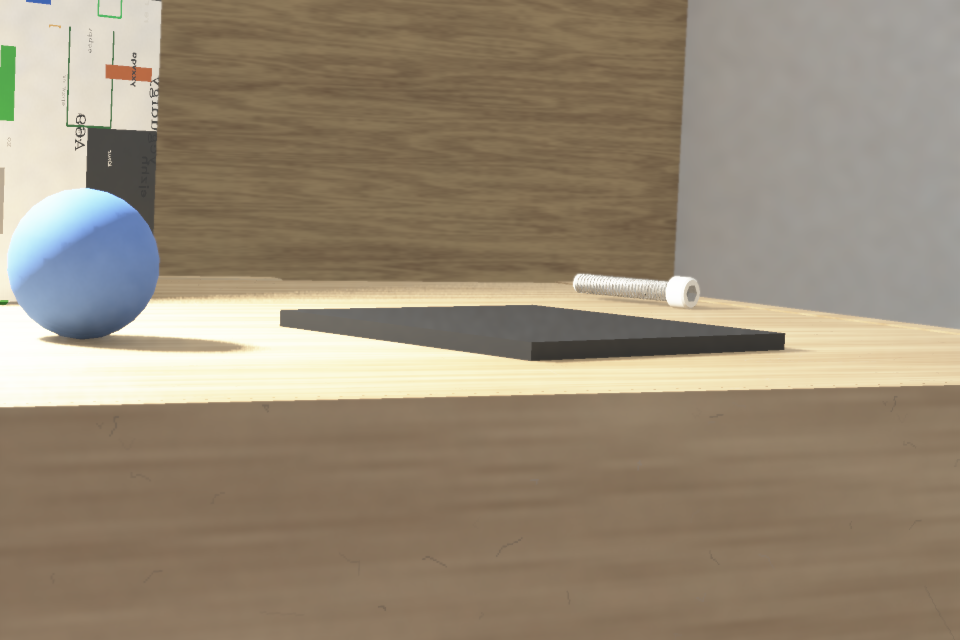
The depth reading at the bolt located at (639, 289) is 66.3 cm.
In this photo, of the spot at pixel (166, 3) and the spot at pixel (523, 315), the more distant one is the spot at pixel (166, 3).
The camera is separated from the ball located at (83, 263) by 45.4 cm.
